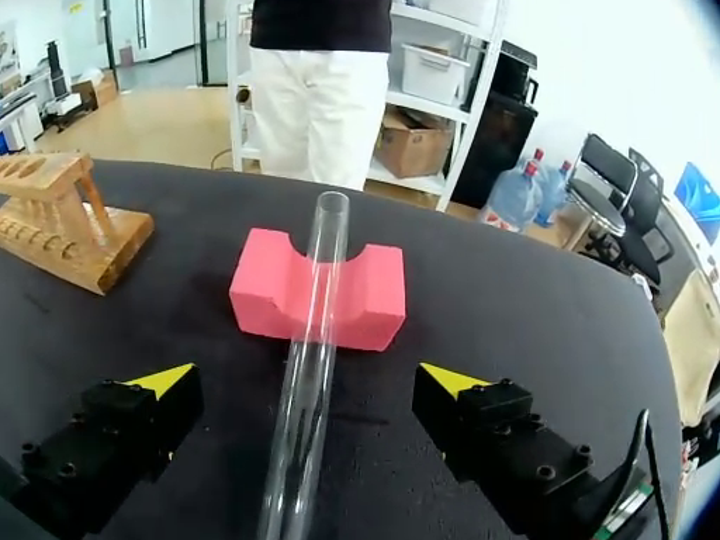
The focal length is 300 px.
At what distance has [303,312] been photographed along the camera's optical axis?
137 mm

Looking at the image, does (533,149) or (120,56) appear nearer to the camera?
(533,149)

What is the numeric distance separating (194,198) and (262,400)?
0.560 ft

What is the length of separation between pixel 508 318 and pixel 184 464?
21.3 cm

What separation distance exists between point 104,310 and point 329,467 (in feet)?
0.515

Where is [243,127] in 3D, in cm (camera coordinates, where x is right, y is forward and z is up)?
(-59.6, 136.5, 76.6)

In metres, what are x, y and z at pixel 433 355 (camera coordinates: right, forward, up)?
(0.043, 0.162, -0.048)

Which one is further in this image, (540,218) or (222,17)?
(222,17)

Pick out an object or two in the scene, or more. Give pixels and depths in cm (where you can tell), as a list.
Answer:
- clear glass test tube [303, 393]
- pink foam block [370, 308]: 12.9 cm

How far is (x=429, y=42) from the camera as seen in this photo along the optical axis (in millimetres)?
1259

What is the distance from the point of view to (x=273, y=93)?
62.5 cm

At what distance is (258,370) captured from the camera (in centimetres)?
13.6

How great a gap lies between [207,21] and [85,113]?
70.60 inches

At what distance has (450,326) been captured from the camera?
177 millimetres

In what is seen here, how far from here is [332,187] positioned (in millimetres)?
251

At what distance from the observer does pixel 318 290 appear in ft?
0.460

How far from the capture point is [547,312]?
20.4 centimetres

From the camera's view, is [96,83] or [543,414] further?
[96,83]
